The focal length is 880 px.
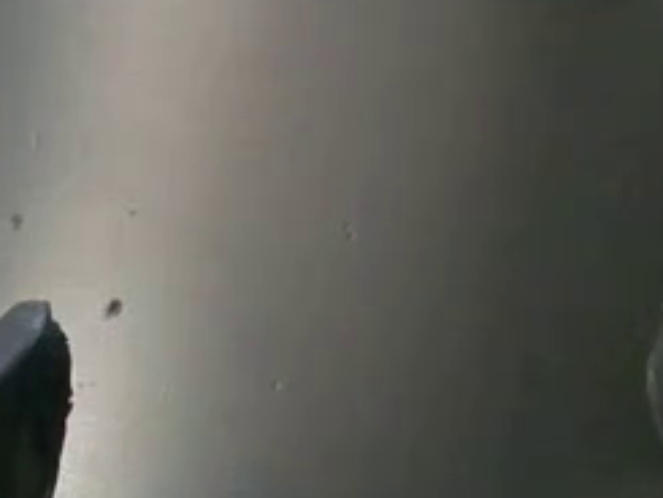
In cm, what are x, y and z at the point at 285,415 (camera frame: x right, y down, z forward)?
(-1.4, 4.9, 26.3)

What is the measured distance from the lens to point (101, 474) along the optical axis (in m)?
0.251

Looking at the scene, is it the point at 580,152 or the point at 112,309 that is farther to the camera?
the point at 580,152

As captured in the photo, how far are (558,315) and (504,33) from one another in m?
0.108

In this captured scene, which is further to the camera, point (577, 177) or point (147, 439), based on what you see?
point (577, 177)

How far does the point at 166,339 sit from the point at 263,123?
0.269ft

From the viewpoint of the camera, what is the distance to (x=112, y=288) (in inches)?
10.69

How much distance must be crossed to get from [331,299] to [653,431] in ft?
0.344

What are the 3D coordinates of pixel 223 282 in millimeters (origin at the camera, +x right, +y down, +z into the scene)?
(-35, 10, 276)

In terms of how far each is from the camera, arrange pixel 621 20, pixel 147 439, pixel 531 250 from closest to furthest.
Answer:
pixel 147 439 → pixel 531 250 → pixel 621 20

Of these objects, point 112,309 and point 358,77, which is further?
point 358,77

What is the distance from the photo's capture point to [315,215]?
28.8 cm

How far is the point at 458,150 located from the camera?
0.303 meters

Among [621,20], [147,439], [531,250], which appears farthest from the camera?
[621,20]

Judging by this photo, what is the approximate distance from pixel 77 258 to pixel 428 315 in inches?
4.42

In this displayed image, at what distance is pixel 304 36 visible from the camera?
0.314m

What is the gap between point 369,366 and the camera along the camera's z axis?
0.889ft

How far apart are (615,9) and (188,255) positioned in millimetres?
188

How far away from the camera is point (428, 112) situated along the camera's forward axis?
30.7 cm

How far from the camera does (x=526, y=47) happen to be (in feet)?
1.058

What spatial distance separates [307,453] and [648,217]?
139 mm

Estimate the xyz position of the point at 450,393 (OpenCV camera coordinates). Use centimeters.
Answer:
(3.5, 4.3, 27.1)

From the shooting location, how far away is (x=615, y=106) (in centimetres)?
31.7
